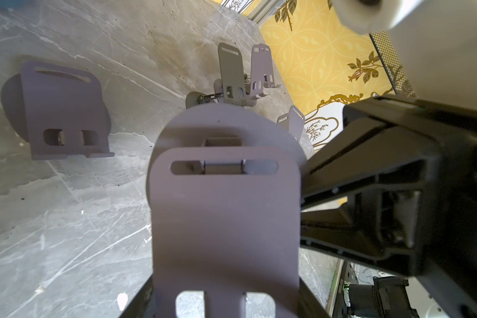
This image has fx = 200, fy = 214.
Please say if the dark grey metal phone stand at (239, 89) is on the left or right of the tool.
Right
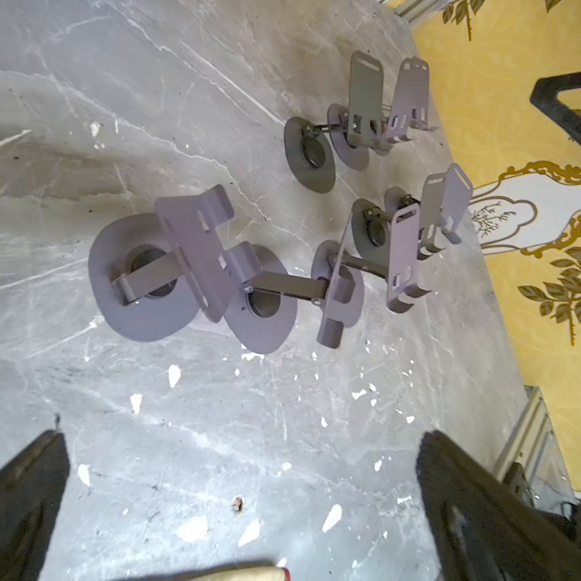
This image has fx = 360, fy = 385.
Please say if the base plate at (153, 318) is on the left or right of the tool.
Left
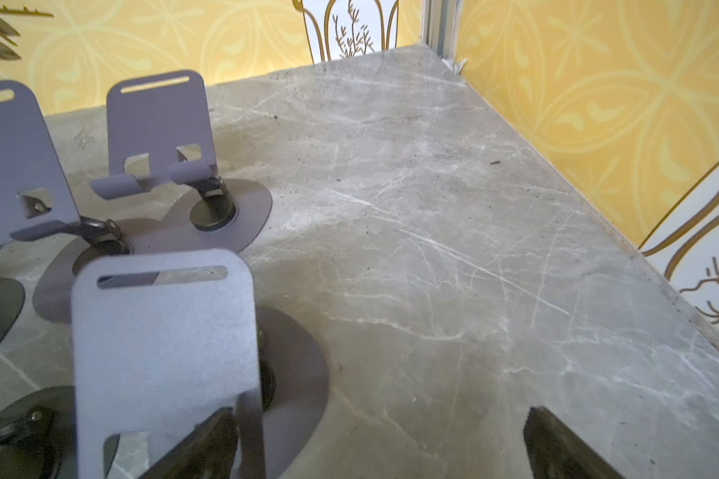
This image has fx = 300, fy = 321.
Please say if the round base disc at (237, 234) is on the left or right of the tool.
Left
